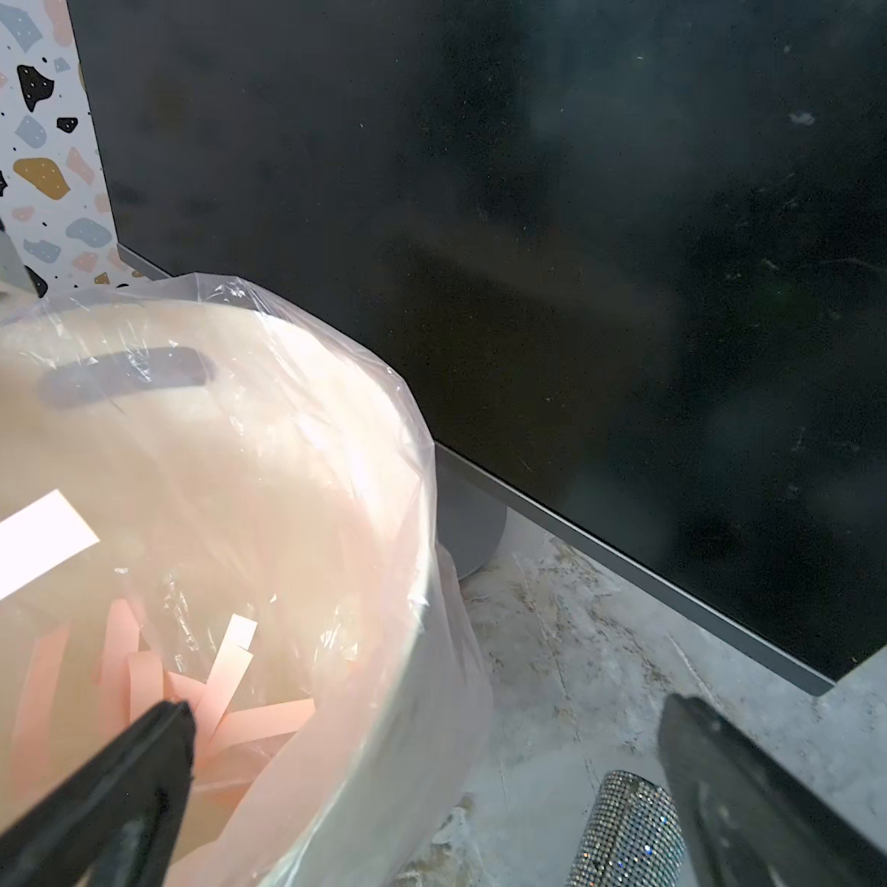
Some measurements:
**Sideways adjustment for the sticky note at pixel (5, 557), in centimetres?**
left: 13.4 cm

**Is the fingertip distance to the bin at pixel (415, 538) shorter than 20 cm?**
yes

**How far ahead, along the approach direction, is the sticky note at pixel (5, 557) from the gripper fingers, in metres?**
about 0.059 m

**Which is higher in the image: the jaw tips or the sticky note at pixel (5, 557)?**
the sticky note at pixel (5, 557)

